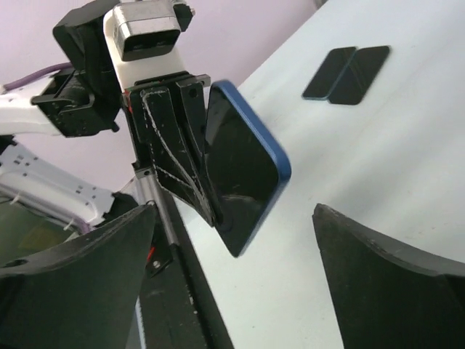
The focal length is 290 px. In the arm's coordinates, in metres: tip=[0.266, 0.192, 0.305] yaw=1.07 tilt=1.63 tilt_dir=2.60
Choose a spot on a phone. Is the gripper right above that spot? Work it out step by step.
Phone: pixel (248, 166)
Spot straight below the gripper: (371, 333)
Gap right in the image: about 0.012 m (measured in the arm's xy plane; from this camera angle, the point appears left of the landing spot)
Gap up in the image: about 0.020 m
Image right, in the arm's axes = (cos(yaw), sin(yaw)) = (cos(1.07), sin(1.07)) = (0.480, 0.877)
Image up, in the arm's axes = (-sin(yaw), cos(yaw)) = (-0.877, 0.480)
Move = gap right * image right + gap up * image up = 0.012 * (0.480, 0.877) + 0.020 * (-0.877, 0.480) = (-0.012, 0.020) m
New position = tip + move = (0.266, 0.192) + (-0.012, 0.020) = (0.254, 0.212) m
Distance to move = sqrt((-0.012)^2 + 0.020^2) = 0.023 m
Lined up (within 0.02 m)? 0.023 >= 0.02, so no
